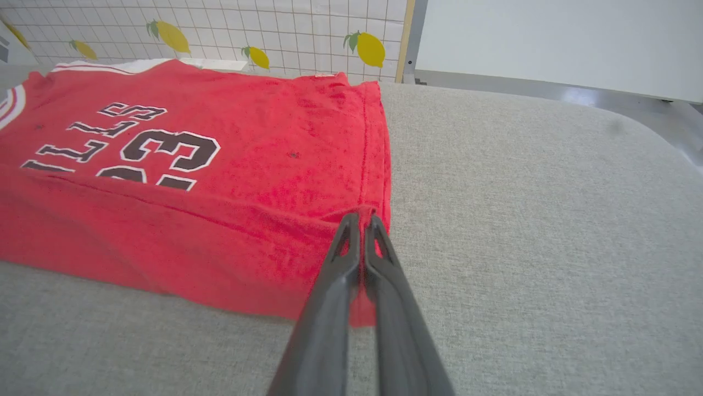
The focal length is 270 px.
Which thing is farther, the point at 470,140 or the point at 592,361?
the point at 470,140

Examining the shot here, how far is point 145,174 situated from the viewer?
8.28 inches

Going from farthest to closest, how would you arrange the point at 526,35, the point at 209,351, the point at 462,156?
the point at 526,35
the point at 462,156
the point at 209,351

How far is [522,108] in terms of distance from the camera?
0.33 meters

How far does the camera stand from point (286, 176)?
0.21 metres

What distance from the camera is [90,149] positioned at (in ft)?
0.74

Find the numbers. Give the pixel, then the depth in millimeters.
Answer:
(189, 142), 237 millimeters

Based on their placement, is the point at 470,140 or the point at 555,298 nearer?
the point at 555,298

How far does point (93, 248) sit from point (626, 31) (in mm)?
1323

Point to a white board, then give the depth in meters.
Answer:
(548, 38), 0.847 meters

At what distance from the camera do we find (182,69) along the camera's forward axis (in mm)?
323

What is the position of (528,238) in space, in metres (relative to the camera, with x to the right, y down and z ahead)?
(0.125, 0.030, 0.192)

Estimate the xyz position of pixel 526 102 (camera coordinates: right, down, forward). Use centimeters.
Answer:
(22.2, -12.0, 34.1)

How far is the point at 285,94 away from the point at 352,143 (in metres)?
0.11

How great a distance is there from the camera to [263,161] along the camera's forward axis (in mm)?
223

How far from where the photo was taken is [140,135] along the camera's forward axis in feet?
0.79

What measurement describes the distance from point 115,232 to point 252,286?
0.10 metres

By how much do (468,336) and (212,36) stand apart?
96.7 centimetres

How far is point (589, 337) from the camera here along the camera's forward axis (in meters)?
0.15
